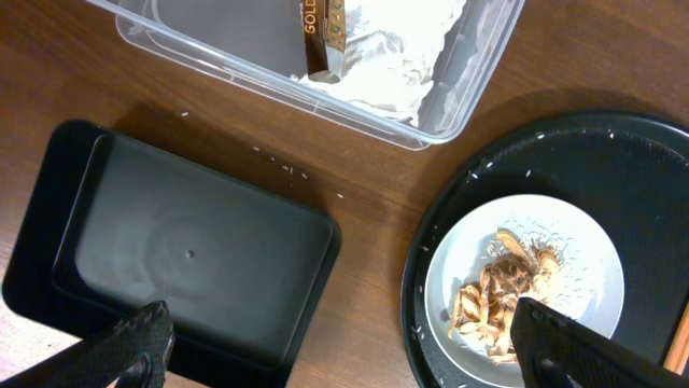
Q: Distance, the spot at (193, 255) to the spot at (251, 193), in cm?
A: 8.7 centimeters
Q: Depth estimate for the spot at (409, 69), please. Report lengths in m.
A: 0.324 meters
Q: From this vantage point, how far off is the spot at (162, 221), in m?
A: 0.347 meters
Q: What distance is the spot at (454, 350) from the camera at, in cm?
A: 34.1 centimeters
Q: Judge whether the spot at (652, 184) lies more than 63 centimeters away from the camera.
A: No
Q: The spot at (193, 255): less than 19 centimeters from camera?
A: No
